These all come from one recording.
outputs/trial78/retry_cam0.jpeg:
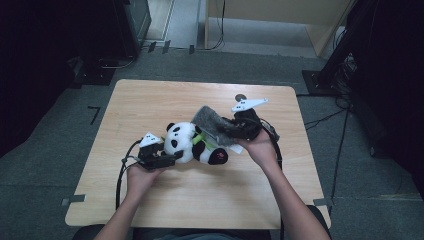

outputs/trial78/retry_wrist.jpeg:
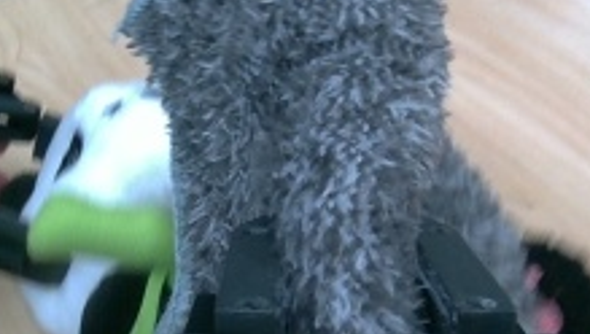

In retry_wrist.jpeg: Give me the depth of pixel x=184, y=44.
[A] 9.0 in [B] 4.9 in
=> [B] 4.9 in
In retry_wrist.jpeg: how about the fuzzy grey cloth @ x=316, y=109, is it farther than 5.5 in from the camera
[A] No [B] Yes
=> [A] No
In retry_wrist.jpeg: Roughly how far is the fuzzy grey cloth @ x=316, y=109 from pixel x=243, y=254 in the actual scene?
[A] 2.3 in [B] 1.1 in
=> [B] 1.1 in
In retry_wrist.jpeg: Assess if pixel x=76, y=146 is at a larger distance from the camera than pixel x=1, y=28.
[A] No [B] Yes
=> [A] No
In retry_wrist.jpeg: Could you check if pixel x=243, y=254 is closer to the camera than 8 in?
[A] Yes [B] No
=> [A] Yes
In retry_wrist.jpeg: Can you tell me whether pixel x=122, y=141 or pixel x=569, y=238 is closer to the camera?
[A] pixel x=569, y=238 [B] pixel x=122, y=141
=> [B] pixel x=122, y=141
